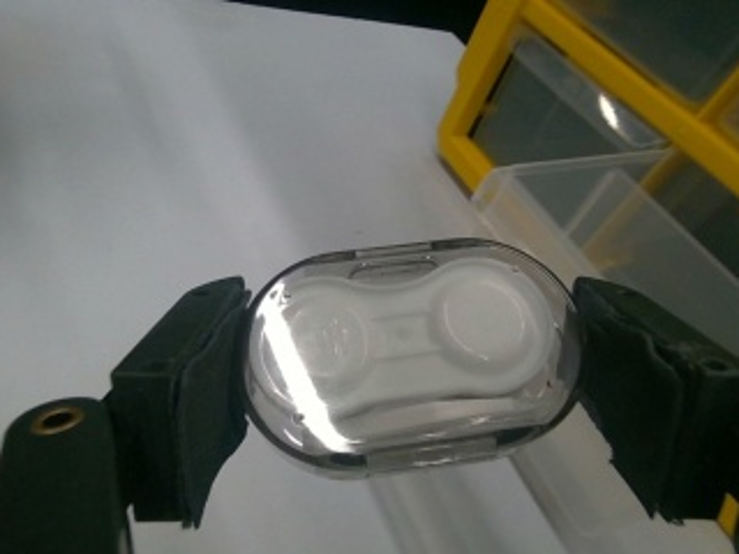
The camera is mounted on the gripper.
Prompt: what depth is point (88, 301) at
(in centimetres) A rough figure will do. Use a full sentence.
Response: Along the camera's viewing axis, point (88, 301) is 21 cm out.

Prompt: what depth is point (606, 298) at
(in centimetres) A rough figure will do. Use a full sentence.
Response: Along the camera's viewing axis, point (606, 298) is 9 cm out.

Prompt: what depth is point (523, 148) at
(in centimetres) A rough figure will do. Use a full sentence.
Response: Along the camera's viewing axis, point (523, 148) is 31 cm out.

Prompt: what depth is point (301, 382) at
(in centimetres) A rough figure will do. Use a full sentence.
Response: Along the camera's viewing axis, point (301, 382) is 8 cm out.

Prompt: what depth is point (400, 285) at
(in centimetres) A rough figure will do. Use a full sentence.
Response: Along the camera's viewing axis, point (400, 285) is 8 cm out.

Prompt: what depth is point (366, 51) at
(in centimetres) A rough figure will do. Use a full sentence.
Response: Along the camera's viewing axis, point (366, 51) is 45 cm out.

